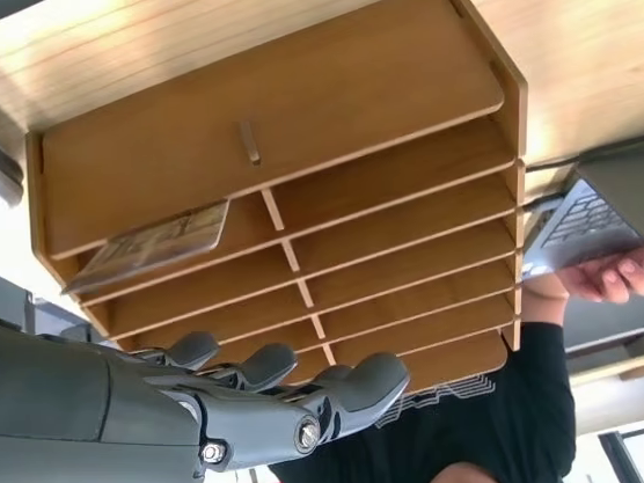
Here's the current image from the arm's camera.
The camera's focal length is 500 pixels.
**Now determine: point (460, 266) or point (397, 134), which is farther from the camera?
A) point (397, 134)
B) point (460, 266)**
B

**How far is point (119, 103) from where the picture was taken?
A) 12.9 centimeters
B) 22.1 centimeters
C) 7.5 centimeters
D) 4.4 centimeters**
B

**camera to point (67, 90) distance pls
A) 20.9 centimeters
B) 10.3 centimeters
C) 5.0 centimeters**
A

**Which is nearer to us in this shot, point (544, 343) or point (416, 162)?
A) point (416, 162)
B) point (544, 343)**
A

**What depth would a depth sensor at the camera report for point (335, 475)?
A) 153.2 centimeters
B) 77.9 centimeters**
B

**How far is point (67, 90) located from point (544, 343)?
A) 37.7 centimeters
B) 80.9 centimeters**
B

